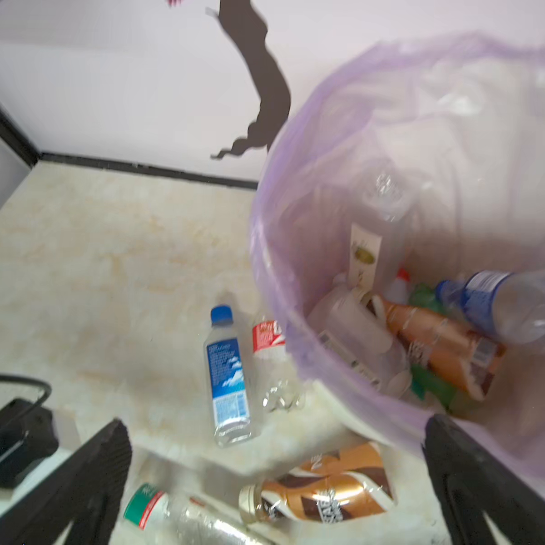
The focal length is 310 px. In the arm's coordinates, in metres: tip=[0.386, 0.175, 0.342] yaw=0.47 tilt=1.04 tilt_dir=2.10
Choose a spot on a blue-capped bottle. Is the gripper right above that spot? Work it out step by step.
Blue-capped bottle: at (232, 418)
Spot straight below the gripper: (303, 459)
Gap right in the picture ≈ -0.078 m
Gap up in the picture ≈ 0.037 m
Picture right, in the arm's axes = (cos(yaw), sin(yaw)) = (cos(0.47), sin(0.47)) = (0.892, 0.453)
Picture up, in the arm's axes = (-sin(yaw), cos(yaw)) = (-0.453, 0.892)
Move = gap right × picture right + gap up × picture up = -0.078 × (0.892, 0.453) + 0.037 × (-0.453, 0.892) = (-0.086, -0.002) m
Target = tip + move = (0.386, 0.175) + (-0.086, -0.002) = (0.300, 0.173) m
Distance to move = √((-0.086)² + (-0.002)²) = 0.086 m
Lined up (within 0.02 m)? 0.086 ≥ 0.02, so no
